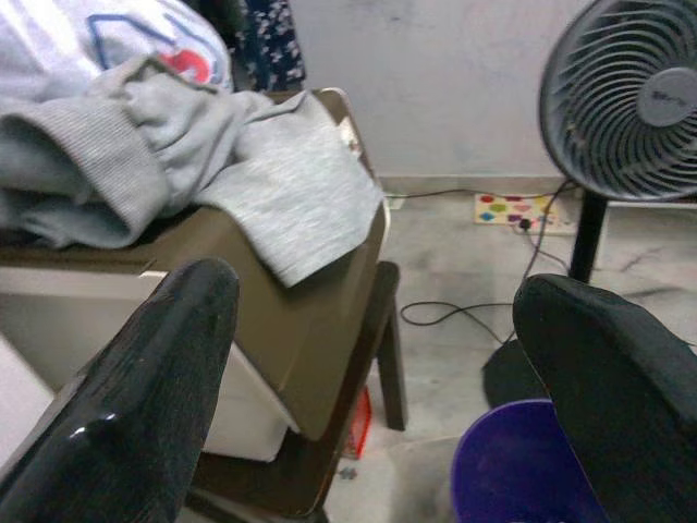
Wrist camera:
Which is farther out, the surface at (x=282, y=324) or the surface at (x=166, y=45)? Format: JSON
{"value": "surface at (x=166, y=45)"}
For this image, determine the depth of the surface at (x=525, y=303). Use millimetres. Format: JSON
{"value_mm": 101}
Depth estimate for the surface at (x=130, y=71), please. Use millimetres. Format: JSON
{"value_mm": 285}
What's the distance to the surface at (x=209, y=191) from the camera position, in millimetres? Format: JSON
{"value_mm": 323}
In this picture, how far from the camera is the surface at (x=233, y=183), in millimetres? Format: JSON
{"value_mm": 328}
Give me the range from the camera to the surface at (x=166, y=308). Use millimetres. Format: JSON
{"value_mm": 72}
